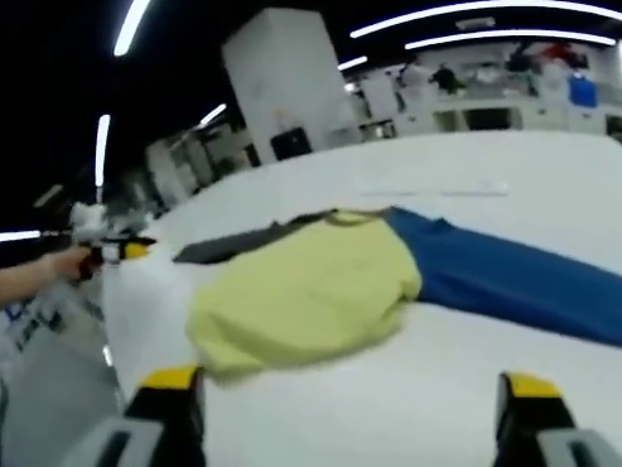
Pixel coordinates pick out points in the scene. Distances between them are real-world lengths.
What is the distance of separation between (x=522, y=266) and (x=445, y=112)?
2.69 metres

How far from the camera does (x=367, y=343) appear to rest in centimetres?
21.8

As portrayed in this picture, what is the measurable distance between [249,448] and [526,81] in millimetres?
6415

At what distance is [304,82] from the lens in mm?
2806

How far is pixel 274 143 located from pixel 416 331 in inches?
115.64

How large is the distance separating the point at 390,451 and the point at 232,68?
379.1cm

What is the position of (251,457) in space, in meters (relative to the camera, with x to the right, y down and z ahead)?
(-0.054, 0.173, 0.149)

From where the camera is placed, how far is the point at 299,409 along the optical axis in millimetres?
181

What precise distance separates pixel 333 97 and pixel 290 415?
3.53 metres

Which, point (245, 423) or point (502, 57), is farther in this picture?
point (502, 57)

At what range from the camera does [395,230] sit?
368mm

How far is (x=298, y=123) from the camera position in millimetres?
2876

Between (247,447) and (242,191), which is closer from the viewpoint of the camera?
(247,447)

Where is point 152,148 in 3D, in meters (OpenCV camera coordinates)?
(-3.463, -1.845, 4.748)

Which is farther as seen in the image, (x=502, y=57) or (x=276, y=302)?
(x=502, y=57)

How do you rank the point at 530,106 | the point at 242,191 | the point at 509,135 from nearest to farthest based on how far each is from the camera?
the point at 509,135
the point at 242,191
the point at 530,106

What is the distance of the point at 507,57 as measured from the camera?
3.66 metres

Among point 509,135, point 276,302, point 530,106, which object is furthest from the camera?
point 530,106

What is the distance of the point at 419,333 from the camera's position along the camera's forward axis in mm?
205

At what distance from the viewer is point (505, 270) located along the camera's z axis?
218 mm

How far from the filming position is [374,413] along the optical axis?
6.16 inches

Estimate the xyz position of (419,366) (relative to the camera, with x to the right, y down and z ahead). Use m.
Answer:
(0.083, 0.105, 0.177)

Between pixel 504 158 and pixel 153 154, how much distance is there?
6.00m
